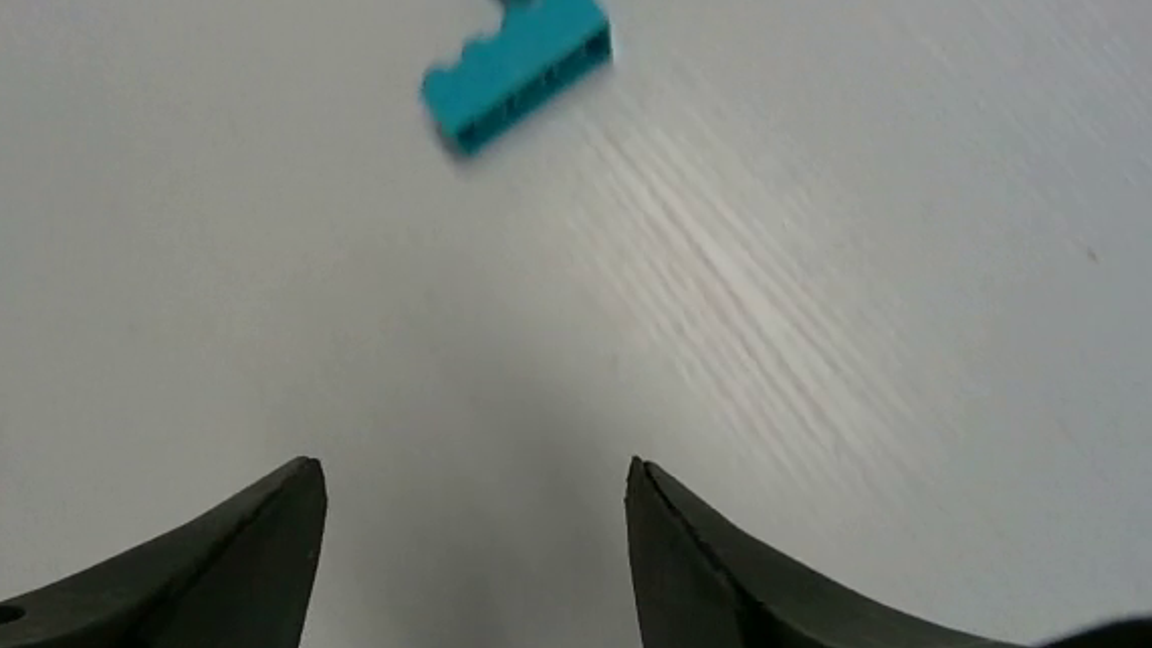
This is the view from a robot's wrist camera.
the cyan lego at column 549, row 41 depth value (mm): 250
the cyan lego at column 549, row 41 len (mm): 63
